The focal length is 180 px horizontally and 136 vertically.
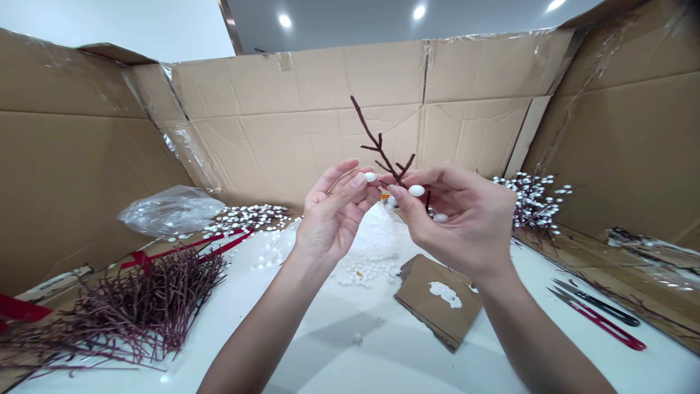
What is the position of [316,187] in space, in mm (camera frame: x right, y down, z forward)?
(-41, -10, 180)

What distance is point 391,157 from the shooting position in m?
0.604

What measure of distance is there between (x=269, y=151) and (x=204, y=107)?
0.227m

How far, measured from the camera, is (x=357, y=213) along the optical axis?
180mm

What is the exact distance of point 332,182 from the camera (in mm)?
176

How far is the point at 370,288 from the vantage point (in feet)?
1.113

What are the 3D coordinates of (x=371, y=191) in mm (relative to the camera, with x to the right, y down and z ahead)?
(14, -4, 158)

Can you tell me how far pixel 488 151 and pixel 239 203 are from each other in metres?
0.968

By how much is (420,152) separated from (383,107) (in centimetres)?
21.4

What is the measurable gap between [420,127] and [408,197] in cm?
52.4

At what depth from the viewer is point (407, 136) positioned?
559mm

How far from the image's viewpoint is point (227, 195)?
704 mm

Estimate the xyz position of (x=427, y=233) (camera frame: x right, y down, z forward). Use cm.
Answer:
(4.5, 3.3, 11.2)

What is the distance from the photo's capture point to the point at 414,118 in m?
0.527

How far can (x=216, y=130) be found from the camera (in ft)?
1.813

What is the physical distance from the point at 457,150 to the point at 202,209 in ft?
2.831

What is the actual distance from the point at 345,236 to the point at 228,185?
70.3 centimetres

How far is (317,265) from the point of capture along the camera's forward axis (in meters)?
0.160
